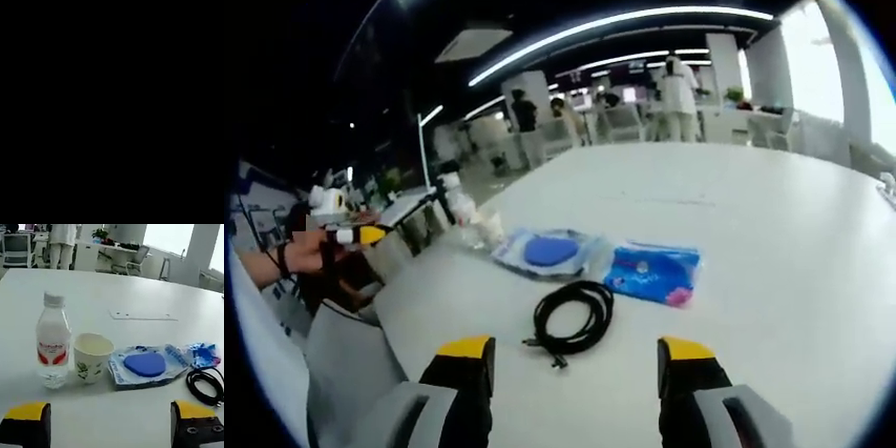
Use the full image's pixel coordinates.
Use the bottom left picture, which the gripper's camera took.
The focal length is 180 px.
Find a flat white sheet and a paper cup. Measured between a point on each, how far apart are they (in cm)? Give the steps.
Flat white sheet: pixel (143, 315), depth ≈ 67.4 cm
Paper cup: pixel (91, 357), depth ≈ 29.4 cm
Difference across the image ≈ 18.0 cm
Depth difference = 67.4 - 29.4 = 38.0 cm
Total distance = √(difference across the image² + depth difference²) = √(18.0² + 38.0²) = 42.0 cm
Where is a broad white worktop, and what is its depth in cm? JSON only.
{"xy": [114, 421], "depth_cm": 27.5}
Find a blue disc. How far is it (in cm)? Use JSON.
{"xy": [145, 364], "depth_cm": 40.4}
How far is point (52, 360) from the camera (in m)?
0.268
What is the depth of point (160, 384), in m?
0.373
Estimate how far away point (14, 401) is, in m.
0.260
